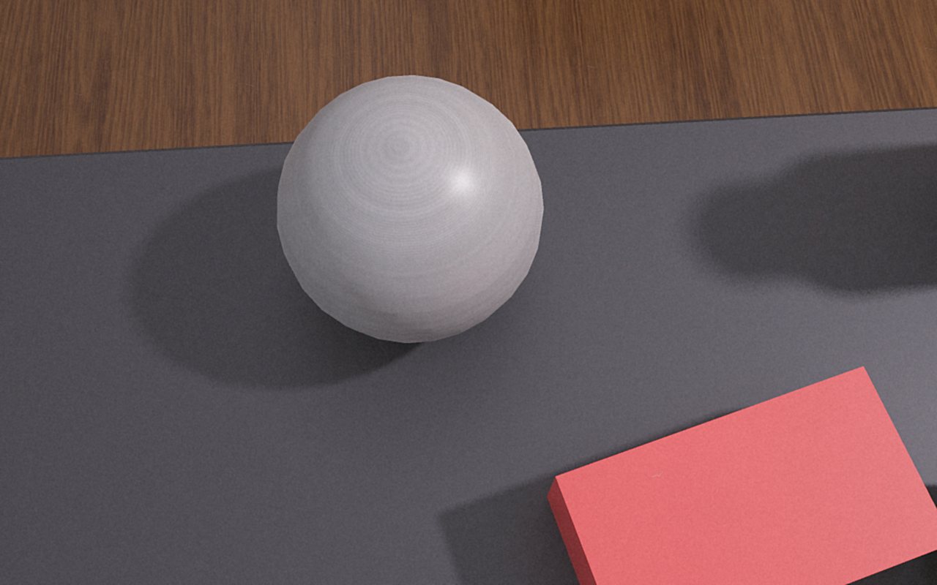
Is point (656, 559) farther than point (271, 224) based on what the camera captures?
No

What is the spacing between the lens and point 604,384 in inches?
10.52

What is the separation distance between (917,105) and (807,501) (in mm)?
1186

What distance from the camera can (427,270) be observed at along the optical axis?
0.220m

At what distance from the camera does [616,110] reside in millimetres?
1264

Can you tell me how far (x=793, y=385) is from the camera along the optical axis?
10.50 inches

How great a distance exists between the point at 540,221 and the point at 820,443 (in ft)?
0.277

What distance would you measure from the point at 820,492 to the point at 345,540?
4.61 inches

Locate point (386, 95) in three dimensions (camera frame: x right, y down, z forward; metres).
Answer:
(-0.019, -0.045, 0.227)

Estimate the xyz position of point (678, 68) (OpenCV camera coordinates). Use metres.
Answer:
(0.274, -0.293, 1.286)

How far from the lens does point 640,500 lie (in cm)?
22.7

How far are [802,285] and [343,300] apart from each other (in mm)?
132

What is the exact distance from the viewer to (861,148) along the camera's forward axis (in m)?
0.292

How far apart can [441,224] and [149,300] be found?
4.09 inches

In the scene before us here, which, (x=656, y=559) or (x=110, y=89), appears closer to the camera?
(x=656, y=559)

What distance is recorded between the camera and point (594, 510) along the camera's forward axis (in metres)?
0.226

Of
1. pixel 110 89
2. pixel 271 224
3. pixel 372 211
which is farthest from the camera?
pixel 110 89

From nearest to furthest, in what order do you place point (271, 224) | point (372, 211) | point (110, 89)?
1. point (372, 211)
2. point (271, 224)
3. point (110, 89)

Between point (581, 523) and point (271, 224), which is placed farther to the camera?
point (271, 224)

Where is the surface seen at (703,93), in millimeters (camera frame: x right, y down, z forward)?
(304, -257, 1272)

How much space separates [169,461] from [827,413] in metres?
0.167

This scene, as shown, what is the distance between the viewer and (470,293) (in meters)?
0.228

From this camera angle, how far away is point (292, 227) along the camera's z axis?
9.03 inches
